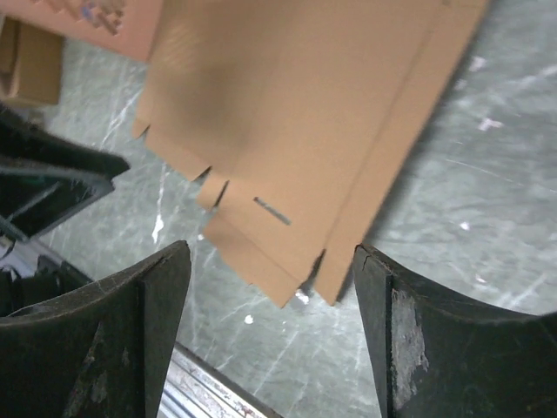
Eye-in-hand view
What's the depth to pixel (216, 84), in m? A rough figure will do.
0.37 m or so.

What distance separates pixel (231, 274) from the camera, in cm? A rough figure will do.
About 35 cm from the camera.

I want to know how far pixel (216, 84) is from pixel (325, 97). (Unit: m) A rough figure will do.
Around 0.14 m.

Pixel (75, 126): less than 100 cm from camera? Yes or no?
yes

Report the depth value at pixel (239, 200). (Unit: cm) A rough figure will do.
Depth: 35 cm.

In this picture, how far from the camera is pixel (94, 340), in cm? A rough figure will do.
Maybe 7 cm.

